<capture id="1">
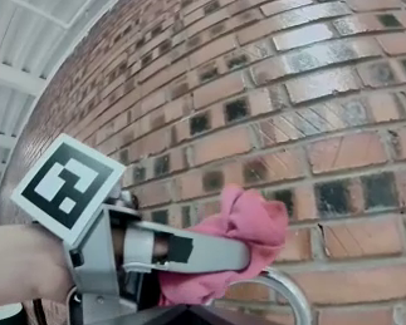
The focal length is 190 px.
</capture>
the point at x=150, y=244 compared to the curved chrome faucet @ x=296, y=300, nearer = the point at x=150, y=244
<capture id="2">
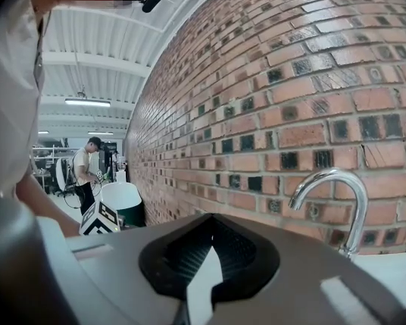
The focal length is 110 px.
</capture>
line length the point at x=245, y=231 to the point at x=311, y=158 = 25.3 cm
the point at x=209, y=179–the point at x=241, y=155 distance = 18.0 cm
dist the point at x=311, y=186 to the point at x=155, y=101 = 132.9 cm
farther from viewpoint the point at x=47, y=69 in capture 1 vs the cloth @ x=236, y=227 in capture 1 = the point at x=47, y=69 in capture 1
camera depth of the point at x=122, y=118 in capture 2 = 385.1 cm
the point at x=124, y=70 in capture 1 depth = 62.5 cm
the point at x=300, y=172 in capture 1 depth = 27.1 cm
